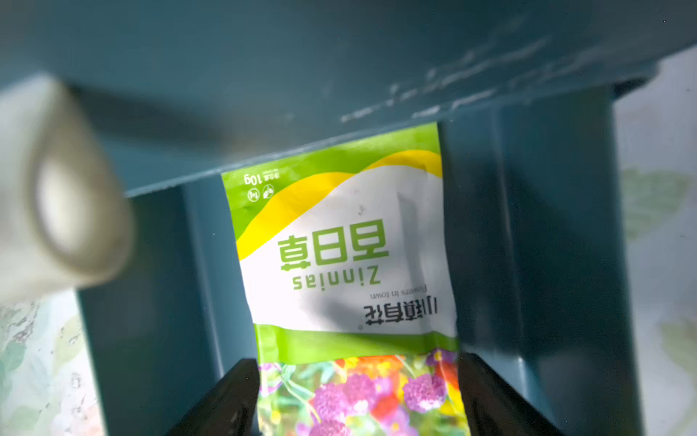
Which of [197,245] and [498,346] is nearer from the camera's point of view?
[498,346]

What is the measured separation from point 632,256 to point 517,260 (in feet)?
0.156

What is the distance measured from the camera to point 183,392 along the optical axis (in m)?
0.136

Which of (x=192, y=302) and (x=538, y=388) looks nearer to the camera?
(x=538, y=388)

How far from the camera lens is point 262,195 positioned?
11.7 centimetres

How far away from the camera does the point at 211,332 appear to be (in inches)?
6.18

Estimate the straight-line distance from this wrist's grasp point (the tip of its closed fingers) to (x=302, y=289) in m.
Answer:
0.037

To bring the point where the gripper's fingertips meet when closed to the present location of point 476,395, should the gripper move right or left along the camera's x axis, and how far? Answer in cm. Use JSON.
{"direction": "right", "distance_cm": 4.0}

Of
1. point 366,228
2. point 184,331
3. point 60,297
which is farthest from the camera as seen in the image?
point 60,297

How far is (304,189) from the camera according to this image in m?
0.111

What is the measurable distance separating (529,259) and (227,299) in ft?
0.544

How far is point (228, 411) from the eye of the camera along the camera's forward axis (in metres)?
0.073

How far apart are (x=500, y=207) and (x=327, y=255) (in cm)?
8.6

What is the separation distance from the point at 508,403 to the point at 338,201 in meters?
0.084

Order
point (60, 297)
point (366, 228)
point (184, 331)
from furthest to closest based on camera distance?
point (60, 297) → point (184, 331) → point (366, 228)

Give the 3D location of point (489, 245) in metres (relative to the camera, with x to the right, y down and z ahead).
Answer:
(0.068, 0.010, 0.121)

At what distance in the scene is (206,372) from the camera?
0.152m

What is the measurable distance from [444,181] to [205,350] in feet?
0.559

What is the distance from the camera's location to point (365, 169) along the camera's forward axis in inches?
4.15

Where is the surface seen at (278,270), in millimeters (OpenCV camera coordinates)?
(-35, 20, 116)

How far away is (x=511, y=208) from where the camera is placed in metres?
0.116

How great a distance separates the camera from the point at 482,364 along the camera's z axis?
0.274 ft

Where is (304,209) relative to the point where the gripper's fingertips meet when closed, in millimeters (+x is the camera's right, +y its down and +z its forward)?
(-22, -57, 17)

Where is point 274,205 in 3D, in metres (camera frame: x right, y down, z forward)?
(-0.036, -0.009, 0.115)

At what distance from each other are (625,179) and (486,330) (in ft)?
0.291

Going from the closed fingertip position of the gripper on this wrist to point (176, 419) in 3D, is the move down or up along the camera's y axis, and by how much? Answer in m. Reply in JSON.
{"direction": "down", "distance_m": 0.046}
